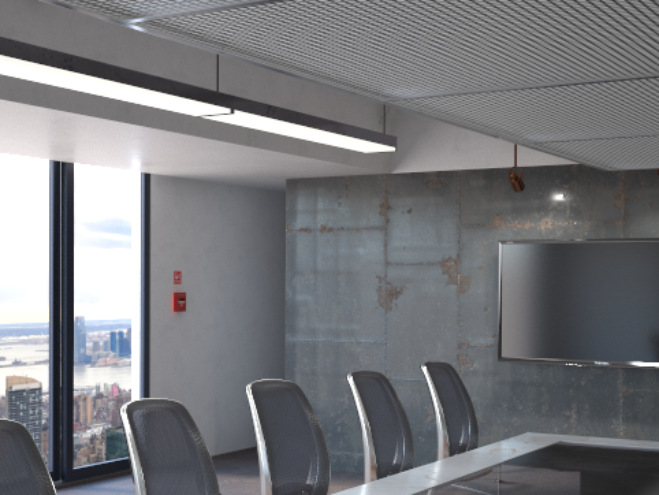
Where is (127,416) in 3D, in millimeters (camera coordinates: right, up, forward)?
(-733, -615, 4353)

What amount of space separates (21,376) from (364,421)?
3.94 m

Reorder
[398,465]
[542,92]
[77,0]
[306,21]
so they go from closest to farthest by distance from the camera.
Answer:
[77,0]
[306,21]
[542,92]
[398,465]

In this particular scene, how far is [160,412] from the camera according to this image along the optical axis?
14.9 feet

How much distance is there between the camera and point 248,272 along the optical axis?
11862 millimetres

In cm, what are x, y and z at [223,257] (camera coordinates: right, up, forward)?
(-100, -10, 1146)

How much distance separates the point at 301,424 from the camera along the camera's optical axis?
5.54 m

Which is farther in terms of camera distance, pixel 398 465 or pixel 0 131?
pixel 0 131

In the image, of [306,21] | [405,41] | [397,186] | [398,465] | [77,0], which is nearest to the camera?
[77,0]

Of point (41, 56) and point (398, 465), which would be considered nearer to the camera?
point (41, 56)

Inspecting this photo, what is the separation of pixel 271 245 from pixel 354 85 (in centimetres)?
795

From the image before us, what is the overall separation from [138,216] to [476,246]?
9.28 ft

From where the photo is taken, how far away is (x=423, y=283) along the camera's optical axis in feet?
33.4

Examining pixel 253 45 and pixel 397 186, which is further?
pixel 397 186

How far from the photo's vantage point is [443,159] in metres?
10.1

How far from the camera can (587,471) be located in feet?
18.9

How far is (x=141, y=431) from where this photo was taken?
436cm

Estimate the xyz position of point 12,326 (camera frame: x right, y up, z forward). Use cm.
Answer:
(-238, -59, 892)

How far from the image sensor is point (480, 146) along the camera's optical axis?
32.8ft

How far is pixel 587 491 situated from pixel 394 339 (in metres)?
5.12

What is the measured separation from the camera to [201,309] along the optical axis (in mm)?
11103

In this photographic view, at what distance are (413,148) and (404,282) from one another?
1115 millimetres

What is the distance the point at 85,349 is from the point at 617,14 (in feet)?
23.0
